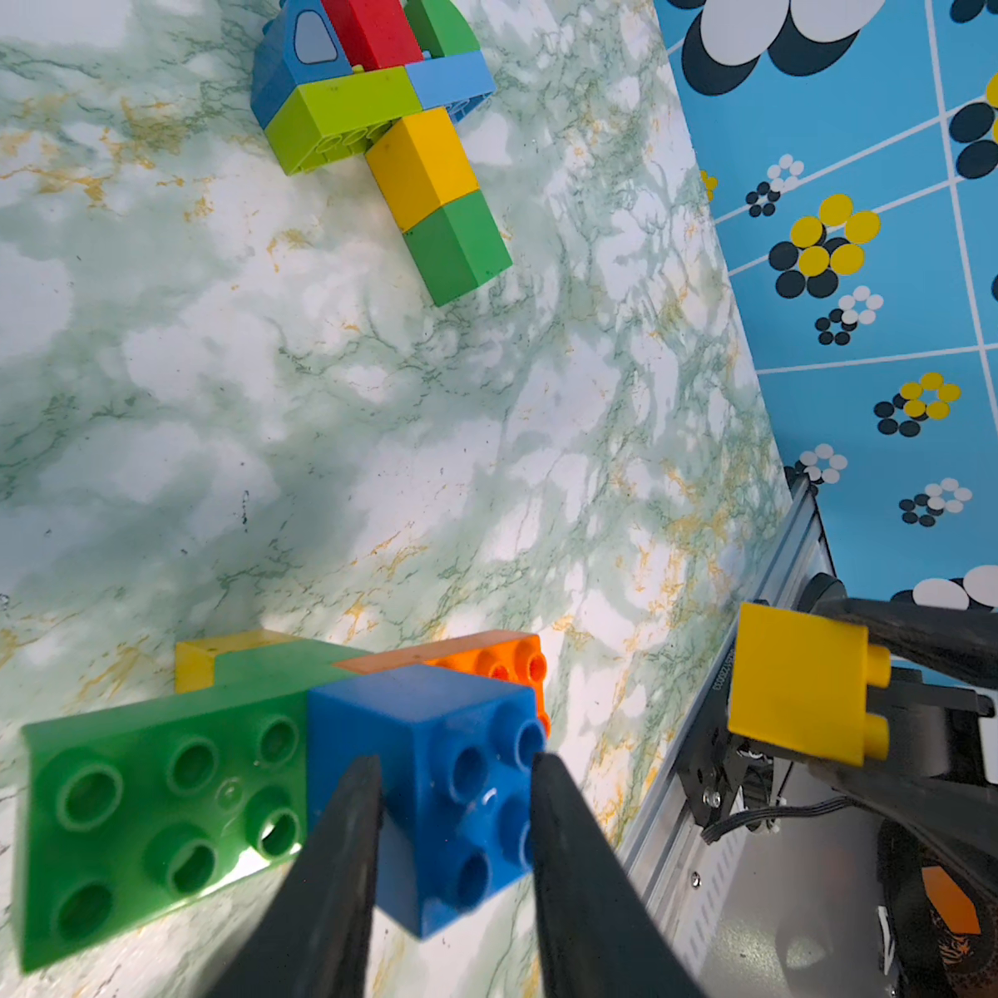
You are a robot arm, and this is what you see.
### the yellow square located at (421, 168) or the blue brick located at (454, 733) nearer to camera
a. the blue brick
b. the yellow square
a

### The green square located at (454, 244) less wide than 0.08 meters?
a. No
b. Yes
b

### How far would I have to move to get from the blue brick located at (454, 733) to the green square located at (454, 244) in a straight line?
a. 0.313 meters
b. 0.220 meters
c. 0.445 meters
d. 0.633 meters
b

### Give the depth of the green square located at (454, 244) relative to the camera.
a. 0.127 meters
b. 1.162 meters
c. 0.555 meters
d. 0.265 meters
d

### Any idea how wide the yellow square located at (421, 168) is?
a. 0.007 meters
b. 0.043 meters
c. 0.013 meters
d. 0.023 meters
b

